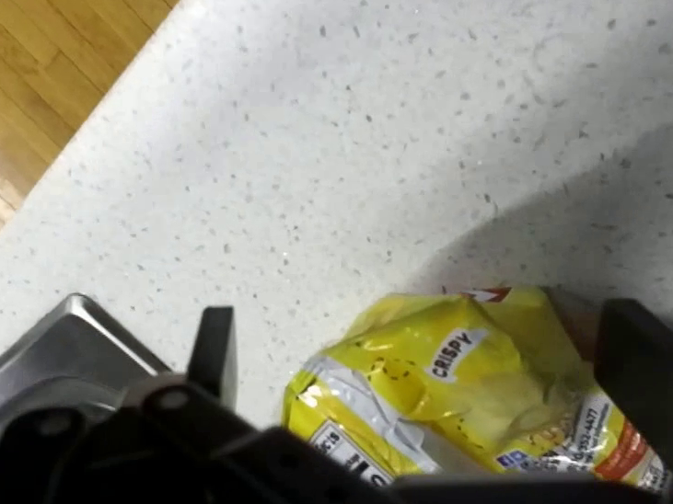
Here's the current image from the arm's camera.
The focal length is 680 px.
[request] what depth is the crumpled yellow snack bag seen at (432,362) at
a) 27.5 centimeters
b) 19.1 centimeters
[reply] b)
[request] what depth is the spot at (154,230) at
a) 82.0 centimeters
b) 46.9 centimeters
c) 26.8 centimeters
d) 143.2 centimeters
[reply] c)
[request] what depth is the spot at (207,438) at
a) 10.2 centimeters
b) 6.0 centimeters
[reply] a)
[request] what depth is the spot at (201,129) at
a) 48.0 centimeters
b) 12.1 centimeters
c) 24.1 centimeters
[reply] c)
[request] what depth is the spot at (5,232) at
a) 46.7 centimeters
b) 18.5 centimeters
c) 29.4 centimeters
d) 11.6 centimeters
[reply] c)
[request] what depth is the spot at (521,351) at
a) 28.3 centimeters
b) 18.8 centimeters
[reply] b)
